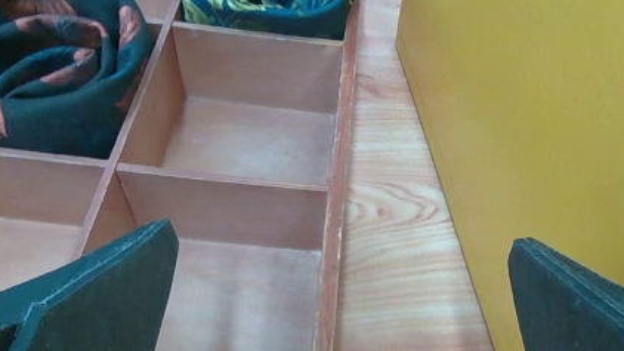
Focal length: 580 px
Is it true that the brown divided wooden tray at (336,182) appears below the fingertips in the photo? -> no
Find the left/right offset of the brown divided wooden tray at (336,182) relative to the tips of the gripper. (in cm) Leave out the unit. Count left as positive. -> +0.4
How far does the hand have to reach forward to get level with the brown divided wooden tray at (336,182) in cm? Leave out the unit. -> 5.7
